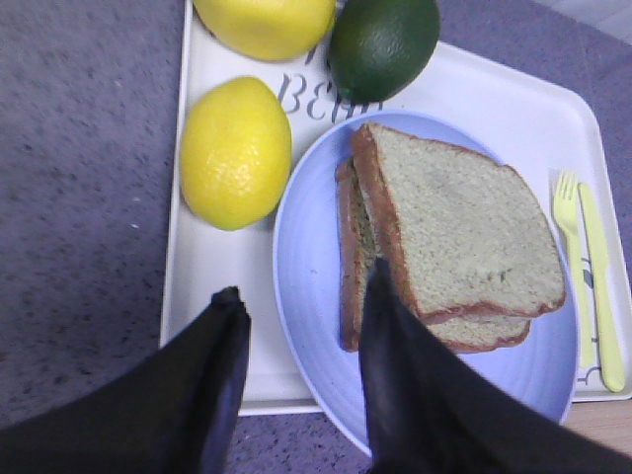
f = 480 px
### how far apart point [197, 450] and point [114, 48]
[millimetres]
250

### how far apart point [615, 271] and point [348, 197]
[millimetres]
280

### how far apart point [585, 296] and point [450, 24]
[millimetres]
251

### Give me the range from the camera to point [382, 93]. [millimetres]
311

